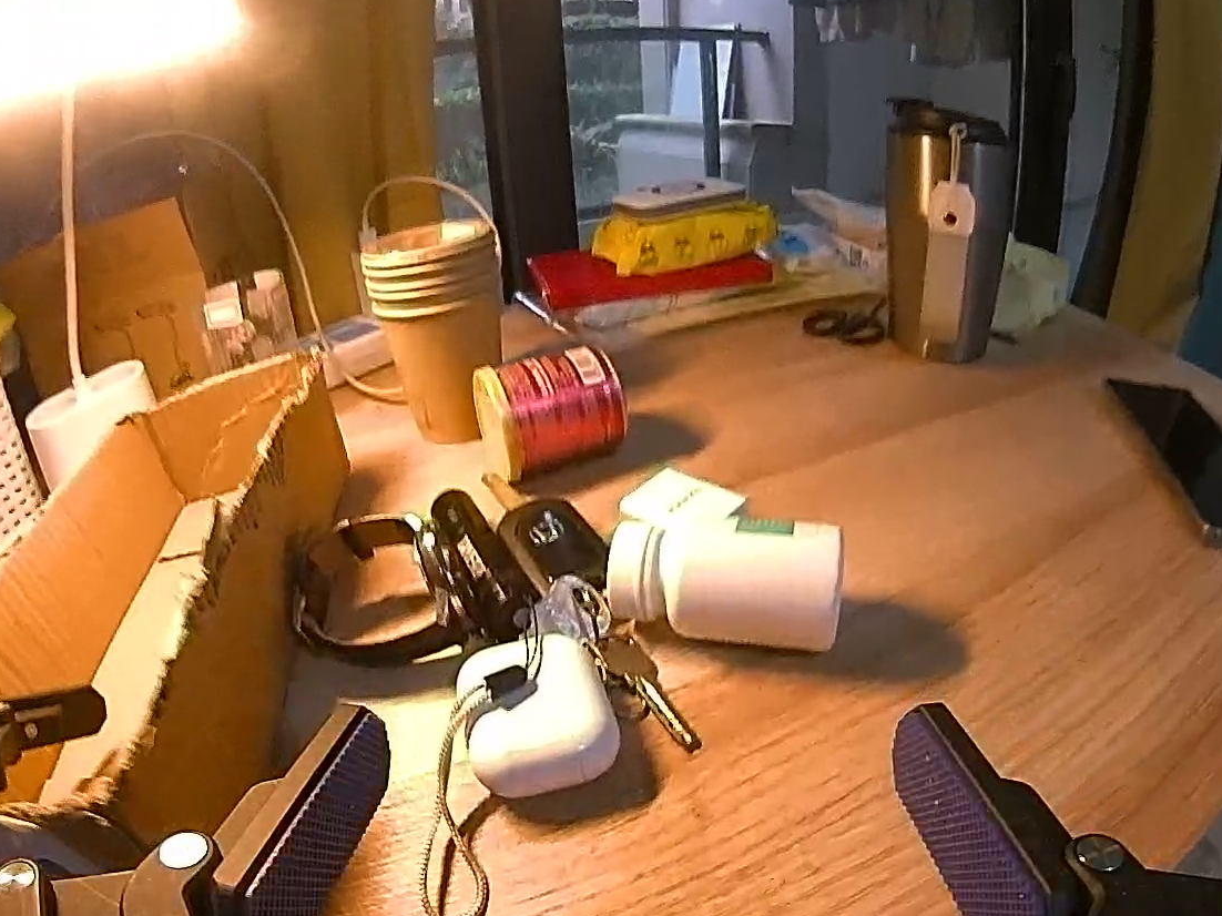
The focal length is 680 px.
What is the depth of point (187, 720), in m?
0.14
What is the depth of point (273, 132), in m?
0.40
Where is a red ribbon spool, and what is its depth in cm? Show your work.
Position in the image: (557, 408)
Edge pixels: (538, 355), (564, 464)
Size in pixels = √((564 - 538)² + (464 - 355)²) = 112 px
Actual size ≈ 5.3 cm
Distance from the camera = focal length × actual size / size in pixels = 680 × 5.3 / 112 = 32.2 cm
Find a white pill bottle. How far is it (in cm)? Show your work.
Position in the image: (740, 580)
Edge pixels: (608, 568), (841, 590)
Size in pixels = √((841 - 608)² + (590 - 568)²) = 234 px
Actual size ≈ 7.5 cm
Distance from the camera = focal length × actual size / size in pixels = 680 × 7.5 / 234 = 21.8 cm
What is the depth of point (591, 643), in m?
0.23
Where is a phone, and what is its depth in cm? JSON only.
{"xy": [1205, 464], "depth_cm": 27.9}
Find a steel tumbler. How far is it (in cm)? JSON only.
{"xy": [945, 236], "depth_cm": 34.8}
